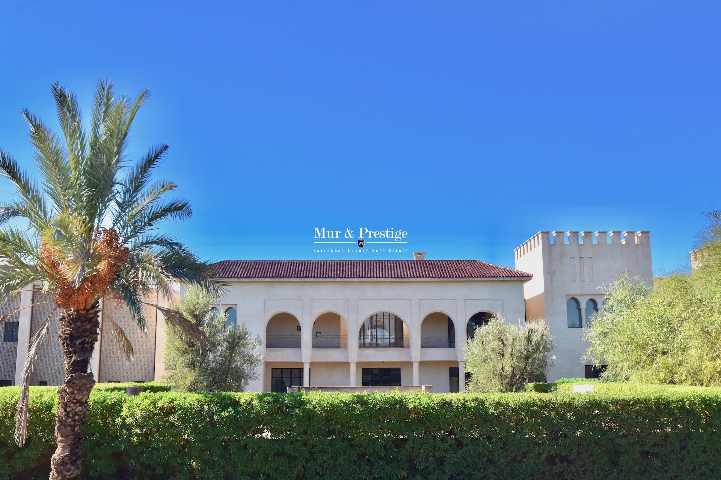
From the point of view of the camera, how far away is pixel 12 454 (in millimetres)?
11195

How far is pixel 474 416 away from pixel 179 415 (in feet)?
17.8

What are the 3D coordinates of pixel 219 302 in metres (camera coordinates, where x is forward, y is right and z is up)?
(29.00, -7.25, -3.22)

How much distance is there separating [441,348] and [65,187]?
21968 millimetres

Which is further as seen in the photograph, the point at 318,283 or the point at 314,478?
the point at 318,283

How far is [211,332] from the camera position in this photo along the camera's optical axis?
18875 mm

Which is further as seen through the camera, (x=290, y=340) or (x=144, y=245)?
(x=290, y=340)

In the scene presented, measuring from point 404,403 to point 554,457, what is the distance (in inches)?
119

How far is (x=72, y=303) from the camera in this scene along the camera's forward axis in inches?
379

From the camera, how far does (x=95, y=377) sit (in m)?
29.6

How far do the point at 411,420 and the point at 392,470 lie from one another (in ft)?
2.97

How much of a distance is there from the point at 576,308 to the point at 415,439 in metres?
22.3

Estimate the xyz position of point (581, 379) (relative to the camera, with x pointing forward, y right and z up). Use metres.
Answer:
(24.30, 9.54, -6.02)

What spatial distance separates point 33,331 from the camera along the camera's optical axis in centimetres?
2889

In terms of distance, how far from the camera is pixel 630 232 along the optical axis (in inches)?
1212

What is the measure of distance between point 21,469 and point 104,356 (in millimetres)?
19313

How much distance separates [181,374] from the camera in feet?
59.5

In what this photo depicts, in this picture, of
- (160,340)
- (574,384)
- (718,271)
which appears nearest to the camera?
(718,271)

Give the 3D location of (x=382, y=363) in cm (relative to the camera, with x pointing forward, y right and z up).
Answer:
(2969, 114, -653)

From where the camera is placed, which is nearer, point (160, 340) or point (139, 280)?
point (139, 280)

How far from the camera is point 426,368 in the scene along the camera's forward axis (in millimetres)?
29656

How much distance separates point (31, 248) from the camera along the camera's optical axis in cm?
978

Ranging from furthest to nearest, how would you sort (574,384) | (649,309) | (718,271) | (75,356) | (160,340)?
(160,340)
(574,384)
(649,309)
(718,271)
(75,356)
